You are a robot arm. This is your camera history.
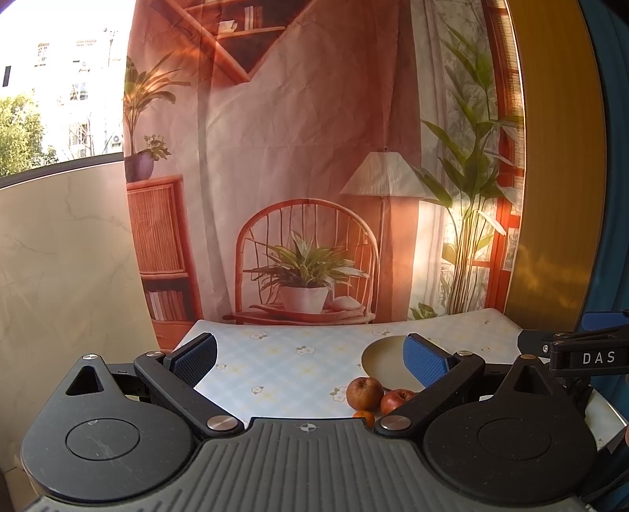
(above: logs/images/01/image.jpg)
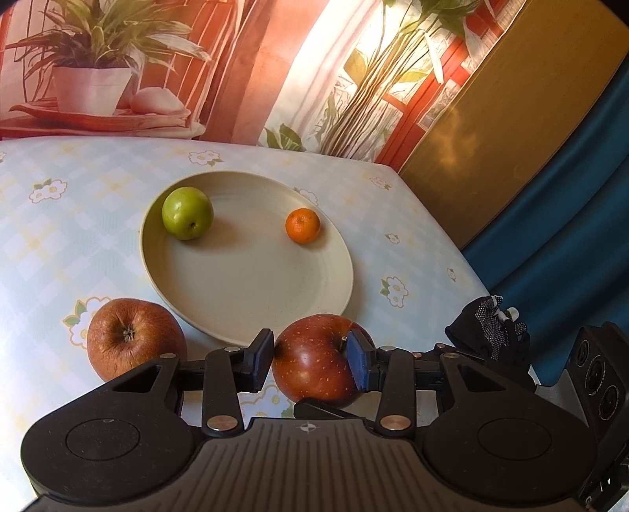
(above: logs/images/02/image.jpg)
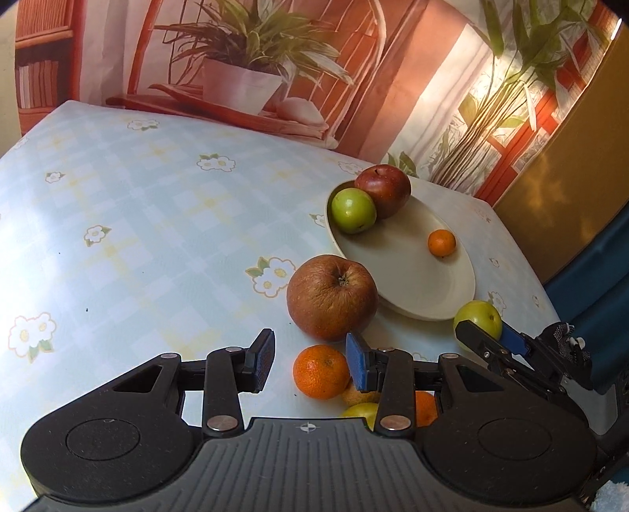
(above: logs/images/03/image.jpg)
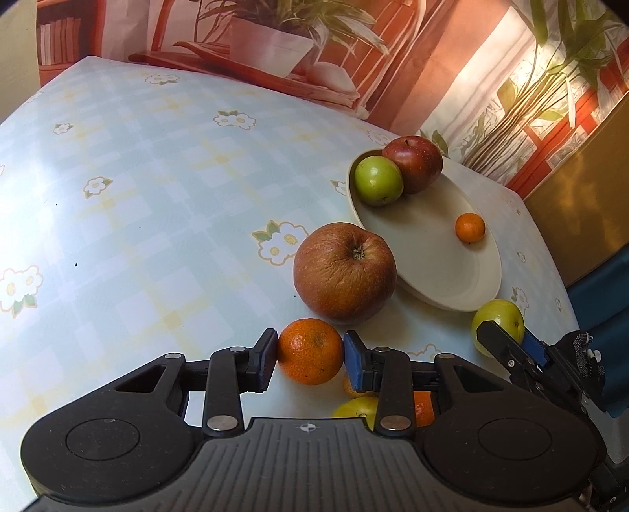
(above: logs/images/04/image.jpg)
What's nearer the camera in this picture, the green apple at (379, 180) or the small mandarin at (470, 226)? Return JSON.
{"value": "green apple"}

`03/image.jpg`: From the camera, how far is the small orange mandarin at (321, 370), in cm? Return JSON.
{"value_cm": 17.4}

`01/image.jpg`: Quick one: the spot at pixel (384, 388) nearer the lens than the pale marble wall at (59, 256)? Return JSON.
{"value": true}

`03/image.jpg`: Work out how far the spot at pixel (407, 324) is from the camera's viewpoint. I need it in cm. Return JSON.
{"value_cm": 26.2}

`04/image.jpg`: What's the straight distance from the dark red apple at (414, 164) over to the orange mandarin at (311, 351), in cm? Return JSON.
{"value_cm": 21.3}

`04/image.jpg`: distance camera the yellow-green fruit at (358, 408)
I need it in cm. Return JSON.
{"value_cm": 14.1}

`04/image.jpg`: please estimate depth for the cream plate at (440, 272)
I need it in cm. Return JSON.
{"value_cm": 26.2}

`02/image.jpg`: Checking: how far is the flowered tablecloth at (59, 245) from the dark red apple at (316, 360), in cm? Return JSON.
{"value_cm": 23.3}

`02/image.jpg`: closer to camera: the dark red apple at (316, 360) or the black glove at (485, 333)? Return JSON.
{"value": "dark red apple"}

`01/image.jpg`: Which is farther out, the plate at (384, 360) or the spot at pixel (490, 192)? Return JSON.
{"value": "spot at pixel (490, 192)"}

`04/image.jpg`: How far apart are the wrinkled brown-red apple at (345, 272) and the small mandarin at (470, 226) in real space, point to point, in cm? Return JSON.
{"value_cm": 20.4}

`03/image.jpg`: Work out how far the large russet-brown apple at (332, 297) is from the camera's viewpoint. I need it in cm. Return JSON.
{"value_cm": 18.7}

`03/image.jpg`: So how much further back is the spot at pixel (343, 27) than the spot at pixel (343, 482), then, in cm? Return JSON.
{"value_cm": 31.0}

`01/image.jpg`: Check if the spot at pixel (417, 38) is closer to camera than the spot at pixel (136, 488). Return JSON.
{"value": false}

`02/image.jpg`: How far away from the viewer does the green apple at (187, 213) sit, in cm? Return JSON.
{"value_cm": 22.0}

